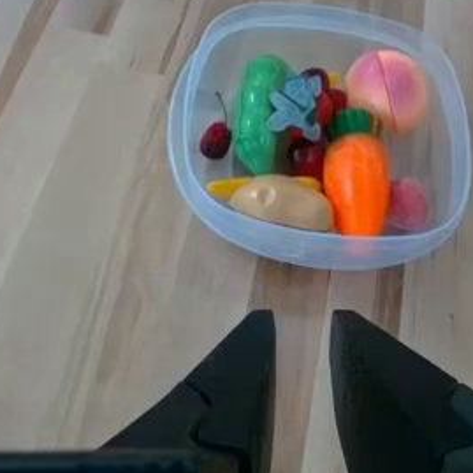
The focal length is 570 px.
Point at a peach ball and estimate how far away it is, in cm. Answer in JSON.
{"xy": [387, 87], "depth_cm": 33.9}
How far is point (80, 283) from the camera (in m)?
0.31
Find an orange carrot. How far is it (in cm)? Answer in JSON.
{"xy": [356, 164], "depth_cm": 31.5}
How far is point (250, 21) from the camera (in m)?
0.35
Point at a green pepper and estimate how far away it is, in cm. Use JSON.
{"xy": [266, 71], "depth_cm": 34.8}
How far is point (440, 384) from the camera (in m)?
0.07
